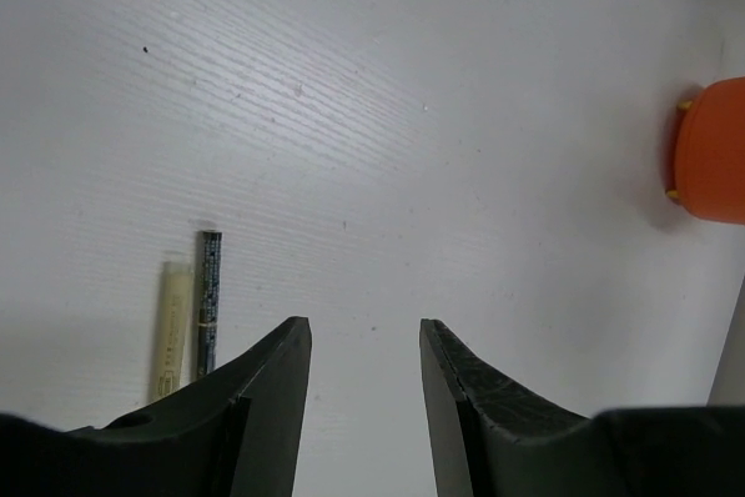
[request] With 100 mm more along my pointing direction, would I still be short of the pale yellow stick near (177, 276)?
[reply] nope
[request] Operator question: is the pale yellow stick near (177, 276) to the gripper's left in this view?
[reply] yep
